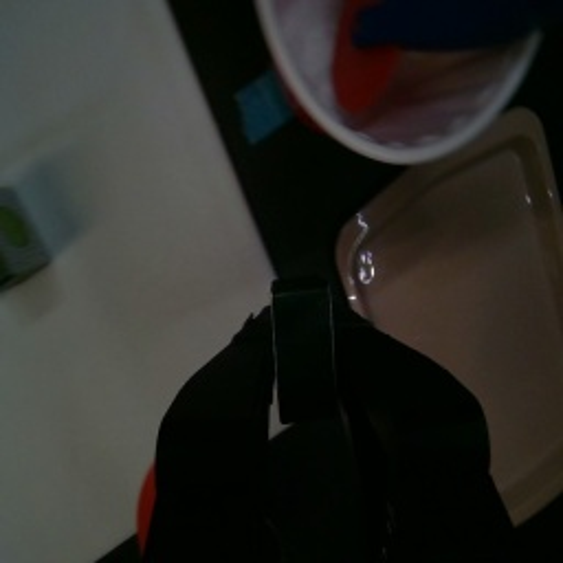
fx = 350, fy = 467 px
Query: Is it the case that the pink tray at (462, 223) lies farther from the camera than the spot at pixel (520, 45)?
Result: Yes.
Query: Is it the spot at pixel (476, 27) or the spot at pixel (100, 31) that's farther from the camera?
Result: The spot at pixel (100, 31).
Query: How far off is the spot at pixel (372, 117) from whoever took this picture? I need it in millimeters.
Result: Approx. 169 mm.
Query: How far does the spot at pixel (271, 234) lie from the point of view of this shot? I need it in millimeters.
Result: Approx. 213 mm.
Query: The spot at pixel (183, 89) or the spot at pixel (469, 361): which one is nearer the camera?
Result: The spot at pixel (183, 89).
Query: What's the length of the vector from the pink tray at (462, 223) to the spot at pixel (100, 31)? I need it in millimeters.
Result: Approx. 234 mm.
